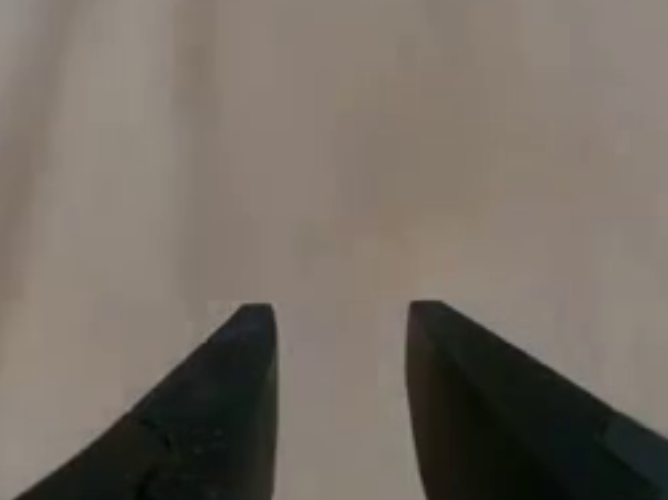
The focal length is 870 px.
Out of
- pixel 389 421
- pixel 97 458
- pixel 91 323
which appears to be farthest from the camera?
pixel 91 323

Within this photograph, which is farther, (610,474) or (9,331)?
(9,331)

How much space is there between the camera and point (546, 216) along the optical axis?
20.7 centimetres

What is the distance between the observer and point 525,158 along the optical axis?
0.713 ft

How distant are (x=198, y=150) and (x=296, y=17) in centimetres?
5.7

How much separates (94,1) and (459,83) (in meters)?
0.12

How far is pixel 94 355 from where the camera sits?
0.652 ft

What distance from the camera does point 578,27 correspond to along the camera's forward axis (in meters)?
0.24

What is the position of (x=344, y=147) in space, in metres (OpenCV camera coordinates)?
(0.002, -0.027, 0.226)

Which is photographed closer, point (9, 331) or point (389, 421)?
point (389, 421)

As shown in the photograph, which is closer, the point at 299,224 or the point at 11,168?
the point at 299,224

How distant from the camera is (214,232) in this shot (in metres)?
0.21

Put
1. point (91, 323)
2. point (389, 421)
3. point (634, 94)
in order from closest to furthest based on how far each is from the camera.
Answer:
point (389, 421) → point (91, 323) → point (634, 94)

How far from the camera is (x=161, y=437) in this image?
69 millimetres

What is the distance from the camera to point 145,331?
20.1 cm

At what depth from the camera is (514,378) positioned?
0.08 meters

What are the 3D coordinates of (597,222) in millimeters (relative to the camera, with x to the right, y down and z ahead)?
(60, -7, 205)

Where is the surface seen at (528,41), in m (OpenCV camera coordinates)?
(0.053, -0.058, 0.240)

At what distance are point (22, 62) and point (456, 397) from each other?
21.9 cm

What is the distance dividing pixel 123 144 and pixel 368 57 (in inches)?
2.90

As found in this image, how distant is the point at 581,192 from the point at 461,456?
0.14 metres

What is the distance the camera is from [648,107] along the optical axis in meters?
0.22
